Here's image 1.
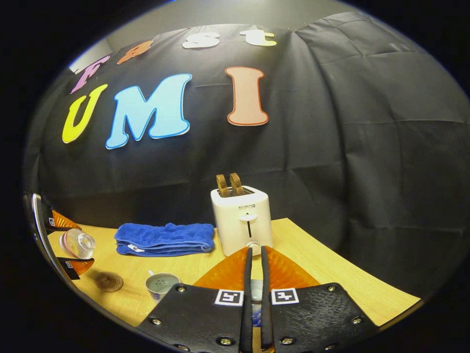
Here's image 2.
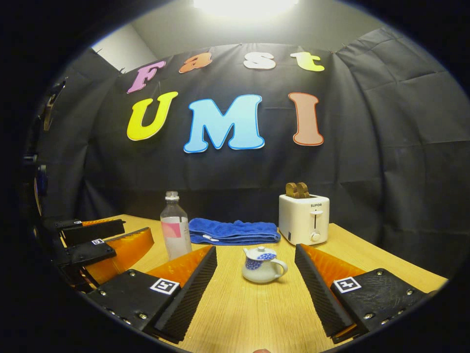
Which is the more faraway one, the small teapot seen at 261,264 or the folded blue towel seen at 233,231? Of the small teapot seen at 261,264 and the folded blue towel seen at 233,231, the one sitting further away is the folded blue towel.
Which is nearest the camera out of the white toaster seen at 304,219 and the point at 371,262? Comparing how far the white toaster seen at 304,219 and the point at 371,262 are from the camera, the nearer is the point at 371,262.
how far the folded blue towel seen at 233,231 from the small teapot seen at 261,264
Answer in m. The folded blue towel seen at 233,231 and the small teapot seen at 261,264 sit about 0.265 m from each other.
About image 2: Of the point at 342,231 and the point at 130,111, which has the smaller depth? Depth-wise, of the point at 342,231 and the point at 130,111, the nearer is the point at 342,231.
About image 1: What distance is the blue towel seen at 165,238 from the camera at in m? Along the camera's viewing axis, the blue towel seen at 165,238 is 0.383 m out.
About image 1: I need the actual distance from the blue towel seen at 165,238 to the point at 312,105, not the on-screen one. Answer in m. The Euclidean distance from the blue towel seen at 165,238 to the point at 312,105 measures 0.744 m.
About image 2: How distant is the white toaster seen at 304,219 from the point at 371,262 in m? The point at 371,262 and the white toaster seen at 304,219 sit about 0.240 m from each other.
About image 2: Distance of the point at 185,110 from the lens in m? By my estimate, the point at 185,110 is 0.683 m from the camera.
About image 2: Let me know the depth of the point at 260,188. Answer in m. From the lens, the point at 260,188 is about 0.631 m away.
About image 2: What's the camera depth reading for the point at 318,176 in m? The distance from the camera to the point at 318,176 is 0.625 m.
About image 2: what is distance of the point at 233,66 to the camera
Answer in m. By my estimate, the point at 233,66 is 0.719 m from the camera.
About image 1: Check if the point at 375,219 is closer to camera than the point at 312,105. Yes.
